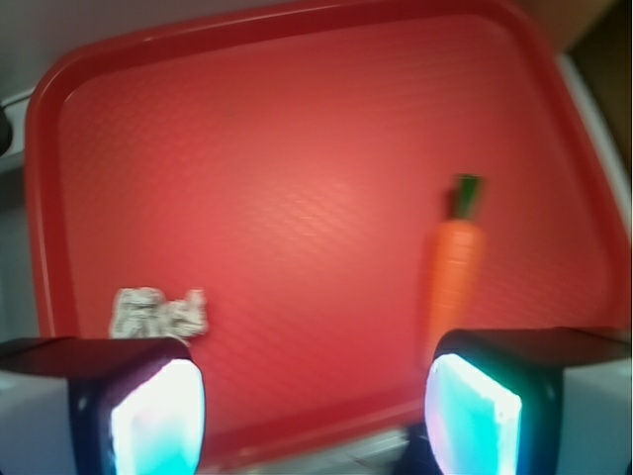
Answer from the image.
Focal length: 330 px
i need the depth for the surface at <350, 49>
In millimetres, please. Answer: 253mm
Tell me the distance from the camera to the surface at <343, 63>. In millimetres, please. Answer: 250mm
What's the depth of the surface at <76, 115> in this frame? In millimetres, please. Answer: 235mm
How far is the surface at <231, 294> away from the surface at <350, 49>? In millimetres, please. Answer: 209mm
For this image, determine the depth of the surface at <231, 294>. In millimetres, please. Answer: 220mm
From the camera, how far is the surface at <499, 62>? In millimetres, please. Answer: 258mm
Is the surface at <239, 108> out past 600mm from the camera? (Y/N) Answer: N
